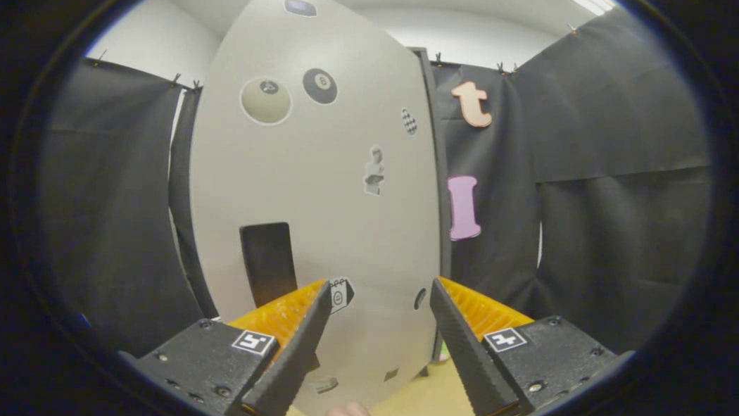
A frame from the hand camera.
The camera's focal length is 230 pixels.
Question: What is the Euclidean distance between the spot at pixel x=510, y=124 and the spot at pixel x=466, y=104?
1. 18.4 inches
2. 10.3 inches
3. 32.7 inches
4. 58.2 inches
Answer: 2. 10.3 inches

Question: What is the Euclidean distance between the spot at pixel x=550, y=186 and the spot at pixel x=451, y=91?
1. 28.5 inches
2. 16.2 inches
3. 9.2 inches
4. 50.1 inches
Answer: 1. 28.5 inches

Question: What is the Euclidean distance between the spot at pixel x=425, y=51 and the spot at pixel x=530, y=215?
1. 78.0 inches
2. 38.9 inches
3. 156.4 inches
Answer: 2. 38.9 inches

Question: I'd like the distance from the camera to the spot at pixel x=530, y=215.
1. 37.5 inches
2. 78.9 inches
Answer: 1. 37.5 inches

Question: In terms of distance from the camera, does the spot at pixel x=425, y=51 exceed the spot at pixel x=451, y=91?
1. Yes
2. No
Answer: 2. No

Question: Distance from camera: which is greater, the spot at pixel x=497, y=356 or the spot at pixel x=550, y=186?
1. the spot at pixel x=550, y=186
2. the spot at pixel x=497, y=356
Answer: 1. the spot at pixel x=550, y=186

